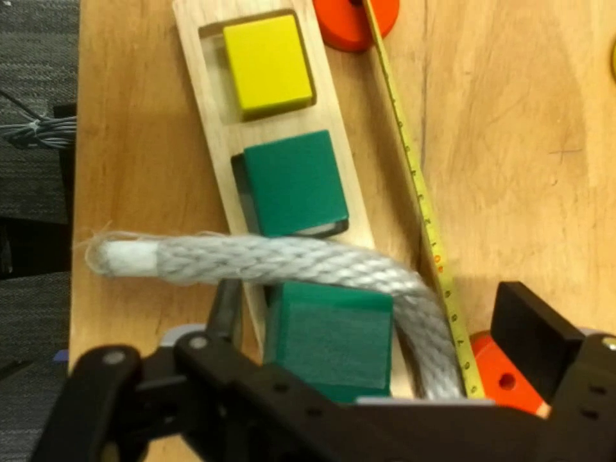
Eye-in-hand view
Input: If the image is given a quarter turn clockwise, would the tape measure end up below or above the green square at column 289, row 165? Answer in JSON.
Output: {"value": "below"}
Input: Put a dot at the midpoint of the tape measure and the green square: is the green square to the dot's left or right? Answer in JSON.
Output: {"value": "left"}
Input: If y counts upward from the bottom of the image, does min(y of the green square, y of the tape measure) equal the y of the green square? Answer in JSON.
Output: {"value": "no"}
